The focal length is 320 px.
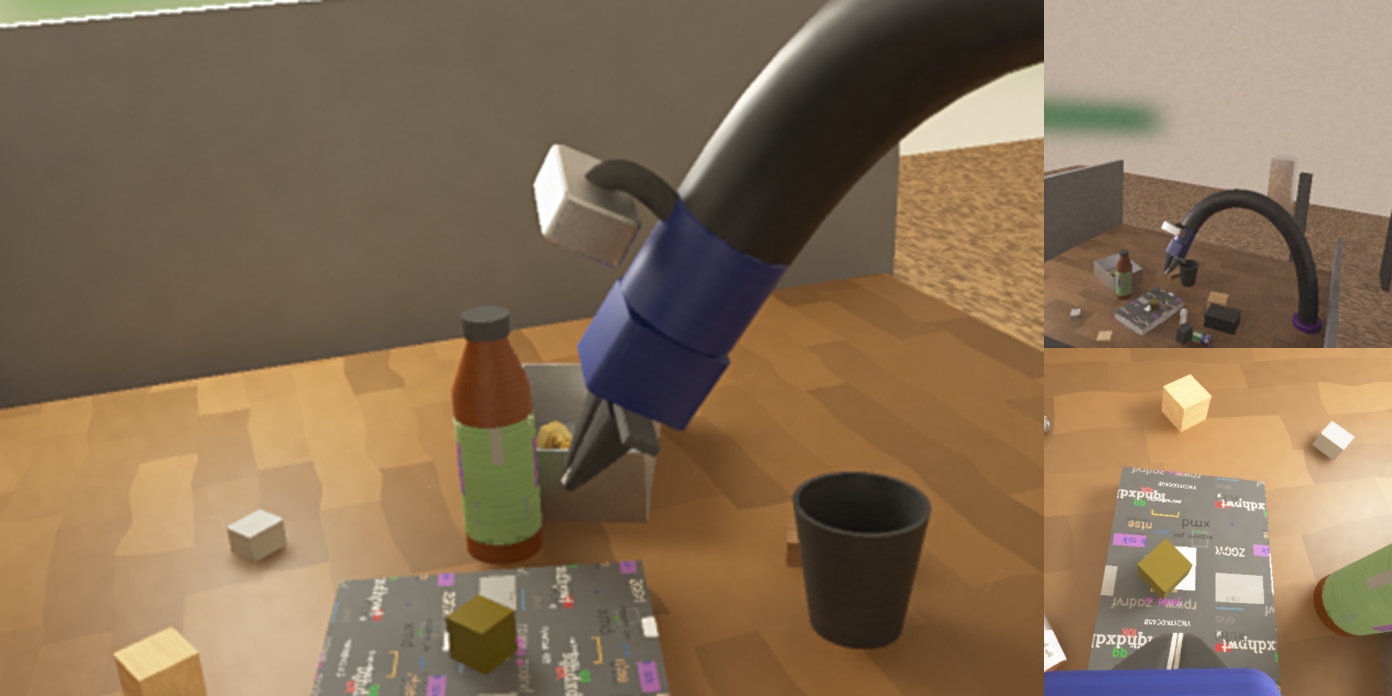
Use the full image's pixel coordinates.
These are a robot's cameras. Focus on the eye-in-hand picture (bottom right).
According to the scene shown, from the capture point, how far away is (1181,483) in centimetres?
26.6

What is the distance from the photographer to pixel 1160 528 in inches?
9.67

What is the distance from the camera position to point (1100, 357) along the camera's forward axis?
33.7 centimetres

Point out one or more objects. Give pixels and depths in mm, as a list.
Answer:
- cube [1164,568]: 208 mm
- book [1216,579]: 239 mm

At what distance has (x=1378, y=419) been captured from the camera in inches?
15.15

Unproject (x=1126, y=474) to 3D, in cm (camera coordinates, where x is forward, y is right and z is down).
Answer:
(25.8, -7.7, -4.0)

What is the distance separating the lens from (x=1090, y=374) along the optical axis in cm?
32.4

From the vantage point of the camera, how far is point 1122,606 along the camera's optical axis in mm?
218

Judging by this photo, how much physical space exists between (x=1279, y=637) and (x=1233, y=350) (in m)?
0.334

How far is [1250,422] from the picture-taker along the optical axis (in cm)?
34.2

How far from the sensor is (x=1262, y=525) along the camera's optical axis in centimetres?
26.5

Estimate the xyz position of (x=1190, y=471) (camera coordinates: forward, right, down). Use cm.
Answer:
(30.1, -2.7, -4.9)
